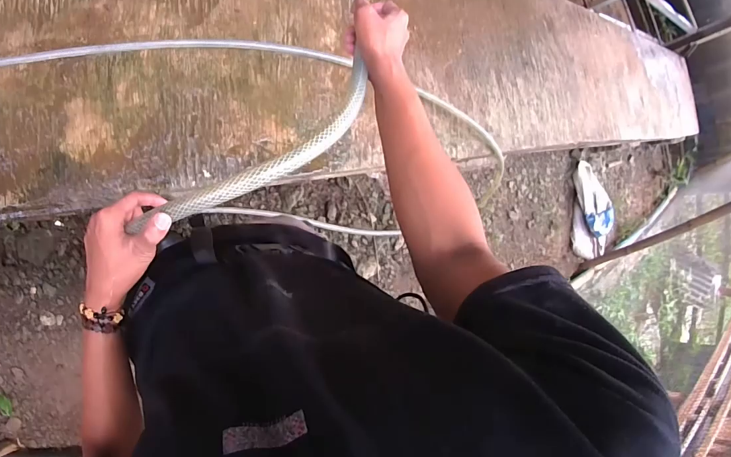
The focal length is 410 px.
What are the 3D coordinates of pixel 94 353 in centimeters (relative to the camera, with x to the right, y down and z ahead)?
(-26.7, 13.8, 33.5)

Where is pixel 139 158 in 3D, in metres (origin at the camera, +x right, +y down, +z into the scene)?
(-0.467, -0.142, 0.745)

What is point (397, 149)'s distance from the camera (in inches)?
16.91

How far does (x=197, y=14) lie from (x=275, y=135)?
0.347m

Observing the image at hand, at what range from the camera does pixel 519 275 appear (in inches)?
11.91

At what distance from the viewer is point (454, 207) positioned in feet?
1.300

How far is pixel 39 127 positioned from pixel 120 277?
0.570 meters

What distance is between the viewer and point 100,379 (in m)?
0.333

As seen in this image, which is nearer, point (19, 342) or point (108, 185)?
point (108, 185)

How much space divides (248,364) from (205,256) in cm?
18.1

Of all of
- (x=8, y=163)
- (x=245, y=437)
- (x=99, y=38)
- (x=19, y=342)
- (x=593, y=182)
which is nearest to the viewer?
(x=245, y=437)

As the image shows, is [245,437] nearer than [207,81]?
Yes

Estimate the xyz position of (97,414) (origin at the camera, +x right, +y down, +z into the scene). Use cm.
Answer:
(-26.1, 20.5, 32.3)

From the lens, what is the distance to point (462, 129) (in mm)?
1161

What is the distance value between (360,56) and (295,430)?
415 mm

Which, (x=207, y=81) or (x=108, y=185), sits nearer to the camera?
(x=108, y=185)

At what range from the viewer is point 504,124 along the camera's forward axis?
4.081ft

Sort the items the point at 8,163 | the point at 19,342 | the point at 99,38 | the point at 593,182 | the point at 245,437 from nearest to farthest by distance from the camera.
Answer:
the point at 245,437, the point at 8,163, the point at 99,38, the point at 19,342, the point at 593,182

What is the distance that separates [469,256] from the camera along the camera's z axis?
1.183 feet

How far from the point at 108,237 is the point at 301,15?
79.7 cm

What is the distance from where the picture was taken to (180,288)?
38.1 cm

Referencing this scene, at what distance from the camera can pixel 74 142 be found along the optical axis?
0.670 metres

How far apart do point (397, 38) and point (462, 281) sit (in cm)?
29.2
